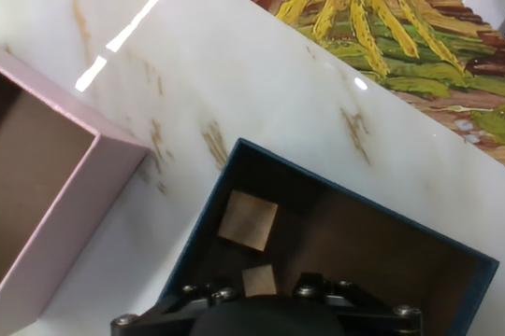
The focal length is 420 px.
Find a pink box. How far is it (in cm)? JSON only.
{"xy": [56, 159], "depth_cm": 29.9}
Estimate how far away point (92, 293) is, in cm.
29.4
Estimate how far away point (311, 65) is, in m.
0.293
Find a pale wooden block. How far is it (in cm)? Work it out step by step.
Position in the image: (249, 216)
Endpoints: (240, 242), (255, 196)
Size in the image = sqrt((255 - 240)^2 + (242 - 196)^2) = 48 px
Actual size: about 3.0 cm
Depth = focal length * actual size / size in the image = 420 * 3.0 / 48 = 26.2 cm
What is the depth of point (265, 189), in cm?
28.7
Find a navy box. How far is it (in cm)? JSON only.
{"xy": [339, 237], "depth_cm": 28.4}
